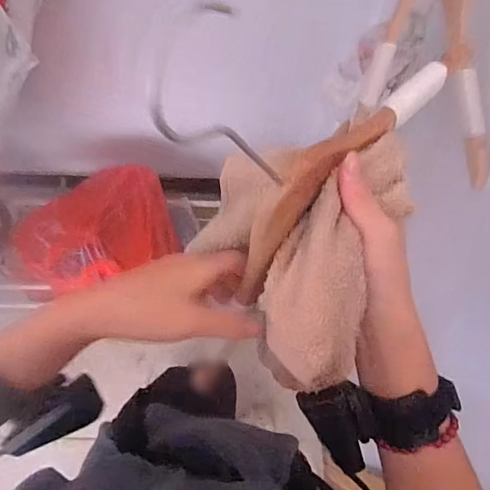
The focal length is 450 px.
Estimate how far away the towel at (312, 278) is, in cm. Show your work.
Opposite edges: (394, 134), (286, 387)
Real span ≈ 18.8 cm
Span in the image = sqrt((394 - 286)^2 + (387 - 134)^2) = 275 px
Distance = focal length * real span / span in the image = 450 * 18.8 / 275 = 30.8 cm
